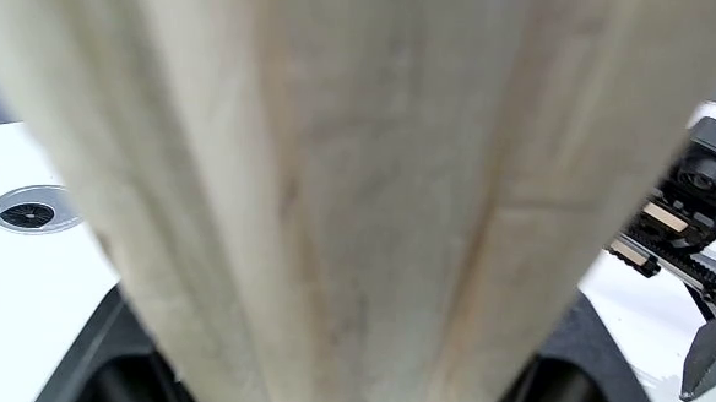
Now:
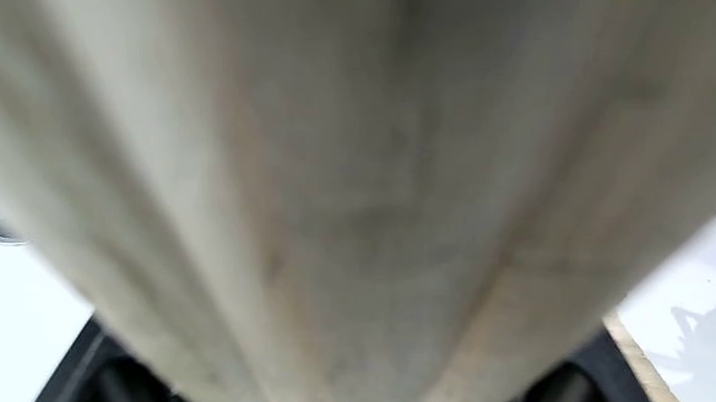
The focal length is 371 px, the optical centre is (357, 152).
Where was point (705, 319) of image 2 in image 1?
[666, 389]
